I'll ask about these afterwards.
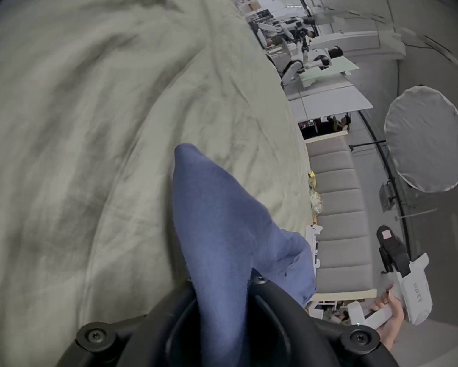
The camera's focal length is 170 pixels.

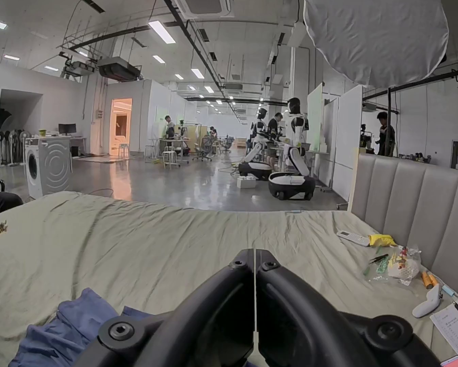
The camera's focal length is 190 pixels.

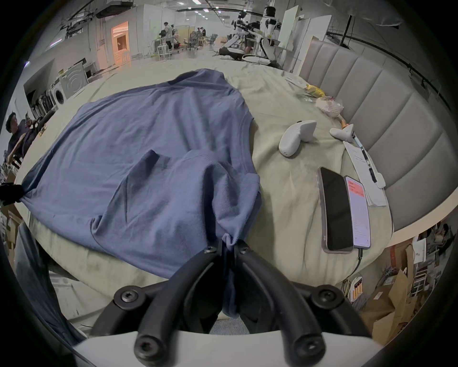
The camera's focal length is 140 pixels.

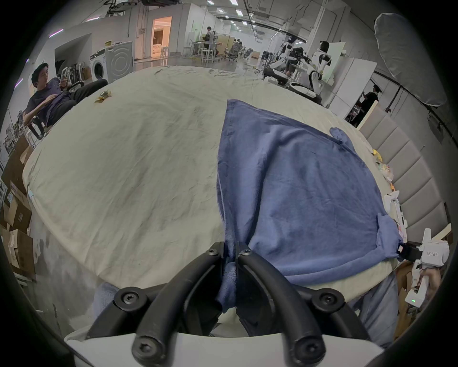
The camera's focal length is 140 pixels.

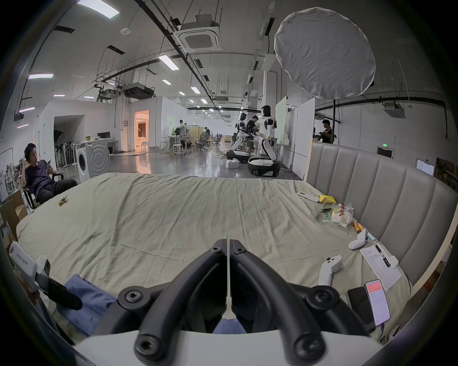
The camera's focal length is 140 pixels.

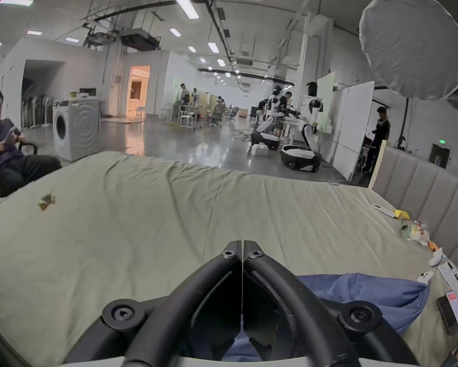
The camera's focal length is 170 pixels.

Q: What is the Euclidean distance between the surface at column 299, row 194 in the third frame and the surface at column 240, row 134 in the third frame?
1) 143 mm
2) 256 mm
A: 1
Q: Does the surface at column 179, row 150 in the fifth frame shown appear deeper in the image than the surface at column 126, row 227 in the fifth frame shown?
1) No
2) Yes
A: 2
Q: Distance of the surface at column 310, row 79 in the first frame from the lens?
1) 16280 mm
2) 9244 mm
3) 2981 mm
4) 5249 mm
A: 3
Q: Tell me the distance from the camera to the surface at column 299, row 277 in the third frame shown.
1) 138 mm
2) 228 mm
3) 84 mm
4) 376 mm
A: 1
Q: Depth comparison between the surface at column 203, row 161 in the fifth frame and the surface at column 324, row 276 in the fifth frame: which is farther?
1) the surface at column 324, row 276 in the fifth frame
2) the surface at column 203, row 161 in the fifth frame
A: 2
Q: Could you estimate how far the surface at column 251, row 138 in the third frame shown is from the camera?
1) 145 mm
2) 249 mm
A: 2
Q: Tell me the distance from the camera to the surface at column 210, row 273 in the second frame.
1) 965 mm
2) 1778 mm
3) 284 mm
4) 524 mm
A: 4
